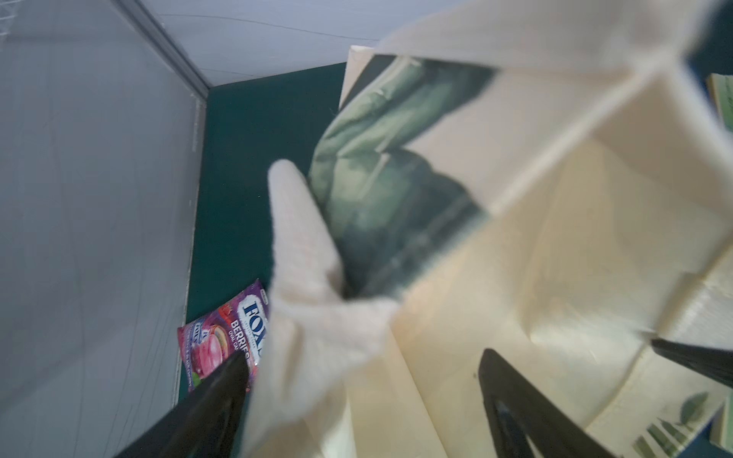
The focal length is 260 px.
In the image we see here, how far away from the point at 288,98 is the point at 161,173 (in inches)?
10.45

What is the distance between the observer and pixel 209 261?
0.445 m

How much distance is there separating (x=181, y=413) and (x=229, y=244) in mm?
429

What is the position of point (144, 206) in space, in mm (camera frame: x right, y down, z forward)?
(-343, -22, 402)

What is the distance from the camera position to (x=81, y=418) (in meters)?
0.292

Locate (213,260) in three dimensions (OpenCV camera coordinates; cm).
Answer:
(-25.9, 6.2, 44.4)

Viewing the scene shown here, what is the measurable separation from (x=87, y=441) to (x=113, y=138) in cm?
36.3

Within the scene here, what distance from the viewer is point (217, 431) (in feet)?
0.240

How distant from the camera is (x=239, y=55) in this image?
0.512 metres

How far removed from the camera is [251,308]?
0.377 metres

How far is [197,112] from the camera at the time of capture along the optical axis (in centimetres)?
54.9

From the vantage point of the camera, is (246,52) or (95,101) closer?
(95,101)

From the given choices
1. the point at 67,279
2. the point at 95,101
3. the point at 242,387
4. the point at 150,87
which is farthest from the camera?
the point at 150,87

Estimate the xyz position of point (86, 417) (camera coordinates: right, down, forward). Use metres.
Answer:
(-0.322, 0.213, 0.297)

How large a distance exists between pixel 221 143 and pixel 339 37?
30.3 cm

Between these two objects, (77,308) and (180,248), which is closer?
(77,308)

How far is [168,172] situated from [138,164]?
5.4 centimetres

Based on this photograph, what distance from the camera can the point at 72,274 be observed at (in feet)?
0.978

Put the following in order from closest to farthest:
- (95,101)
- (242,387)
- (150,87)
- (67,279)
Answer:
1. (242,387)
2. (67,279)
3. (95,101)
4. (150,87)

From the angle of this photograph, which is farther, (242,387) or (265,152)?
(265,152)

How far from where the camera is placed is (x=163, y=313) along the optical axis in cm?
40.2

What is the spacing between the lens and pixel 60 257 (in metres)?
0.289

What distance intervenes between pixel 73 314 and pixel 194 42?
1.503 feet
